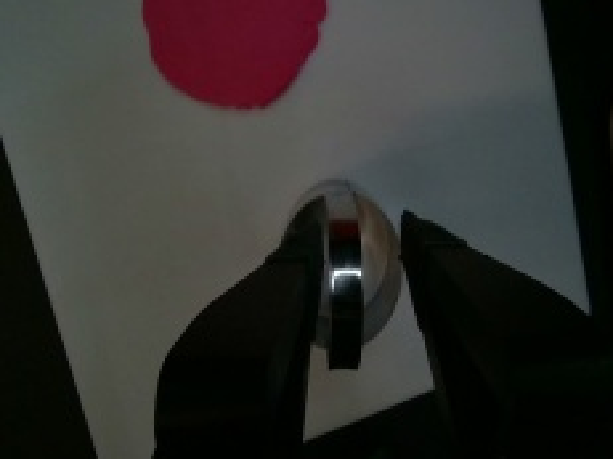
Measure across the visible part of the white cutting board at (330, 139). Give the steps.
Real size ≈ 26.2 cm
Edges: (20, 189), (554, 103)
Size in the image = √((554 - 20)² + (189 - 103)²) = 541 px
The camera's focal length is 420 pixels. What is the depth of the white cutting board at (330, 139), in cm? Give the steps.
Distance from the camera = focal length · real size / size in the image = 420 · 26.2 / 541 = 20.3 cm
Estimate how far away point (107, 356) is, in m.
0.21
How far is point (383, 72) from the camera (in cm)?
20.0
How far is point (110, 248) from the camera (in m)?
0.20
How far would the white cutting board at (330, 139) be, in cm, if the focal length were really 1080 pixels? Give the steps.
Distance from the camera = focal length · real size / size in the image = 1080 · 26.2 / 541 = 52.3 cm
